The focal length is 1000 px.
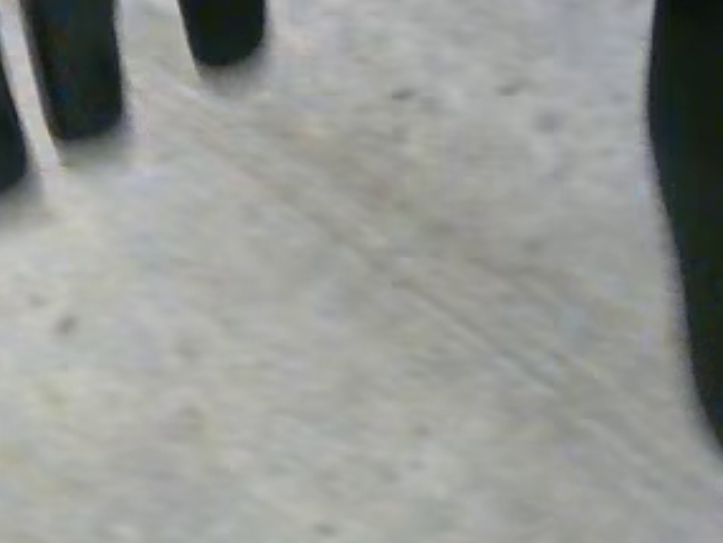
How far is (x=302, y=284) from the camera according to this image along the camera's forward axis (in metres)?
0.522

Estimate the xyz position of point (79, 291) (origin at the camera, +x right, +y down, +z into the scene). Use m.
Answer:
(-0.149, 0.010, 0.513)

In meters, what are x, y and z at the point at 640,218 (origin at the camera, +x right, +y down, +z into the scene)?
(0.143, -0.026, 0.545)

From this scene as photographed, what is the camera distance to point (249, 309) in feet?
1.691

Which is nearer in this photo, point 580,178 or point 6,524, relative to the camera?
point 6,524

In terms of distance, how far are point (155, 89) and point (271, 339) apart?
6.21 inches

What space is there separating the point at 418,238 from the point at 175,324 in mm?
135

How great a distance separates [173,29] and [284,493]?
0.879 feet

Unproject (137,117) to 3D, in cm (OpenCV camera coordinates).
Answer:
(-12.4, -8.5, 54.8)

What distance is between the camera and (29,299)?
1.672 feet

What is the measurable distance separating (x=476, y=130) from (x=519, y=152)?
26mm

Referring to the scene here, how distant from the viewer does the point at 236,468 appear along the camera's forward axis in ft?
1.600

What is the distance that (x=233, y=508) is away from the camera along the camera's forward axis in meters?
0.481

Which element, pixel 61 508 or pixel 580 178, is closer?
pixel 61 508

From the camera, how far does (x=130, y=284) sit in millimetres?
516

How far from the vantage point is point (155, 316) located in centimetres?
51.1

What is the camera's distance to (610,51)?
576mm

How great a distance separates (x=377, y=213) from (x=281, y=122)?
74mm

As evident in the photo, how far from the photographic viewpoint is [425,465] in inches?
19.48

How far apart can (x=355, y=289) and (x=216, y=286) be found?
0.072 m
